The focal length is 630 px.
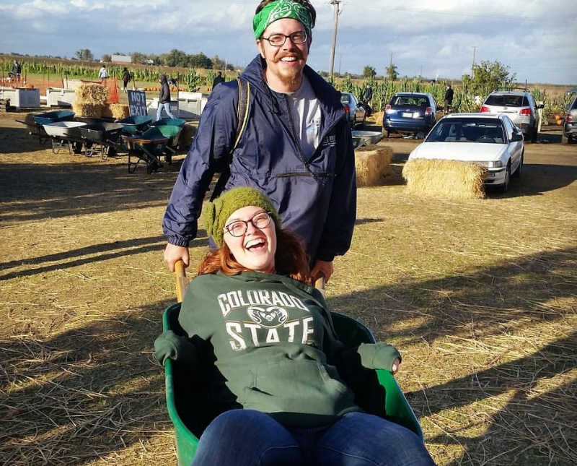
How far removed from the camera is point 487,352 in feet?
15.0

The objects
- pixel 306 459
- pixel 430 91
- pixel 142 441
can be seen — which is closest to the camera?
pixel 306 459

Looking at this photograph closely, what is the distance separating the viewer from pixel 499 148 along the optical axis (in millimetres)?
12023

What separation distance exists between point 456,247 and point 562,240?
1.66m

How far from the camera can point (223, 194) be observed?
261 cm

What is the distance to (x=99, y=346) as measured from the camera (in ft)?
14.4

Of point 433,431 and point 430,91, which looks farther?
point 430,91

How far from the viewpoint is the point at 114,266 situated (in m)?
6.34

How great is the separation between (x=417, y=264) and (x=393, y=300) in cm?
130

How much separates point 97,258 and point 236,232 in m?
4.54

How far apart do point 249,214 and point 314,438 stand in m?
0.91

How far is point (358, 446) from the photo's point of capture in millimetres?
1771

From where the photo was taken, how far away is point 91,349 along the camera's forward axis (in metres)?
4.34

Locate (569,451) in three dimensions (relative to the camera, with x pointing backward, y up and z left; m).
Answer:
(-3.33, -1.16, -1.49)

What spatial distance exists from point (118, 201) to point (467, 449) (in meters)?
7.79

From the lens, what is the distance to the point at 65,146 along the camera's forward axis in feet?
50.8

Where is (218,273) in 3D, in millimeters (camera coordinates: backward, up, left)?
(-2480, -159, 278)

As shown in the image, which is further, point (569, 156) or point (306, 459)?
point (569, 156)

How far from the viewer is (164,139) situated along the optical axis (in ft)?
42.4

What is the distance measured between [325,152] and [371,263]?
13.1ft

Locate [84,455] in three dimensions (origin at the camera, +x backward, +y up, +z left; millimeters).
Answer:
(-3082, -1089, 1003)

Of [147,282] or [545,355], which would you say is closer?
[545,355]

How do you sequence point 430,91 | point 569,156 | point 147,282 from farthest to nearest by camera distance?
point 430,91, point 569,156, point 147,282
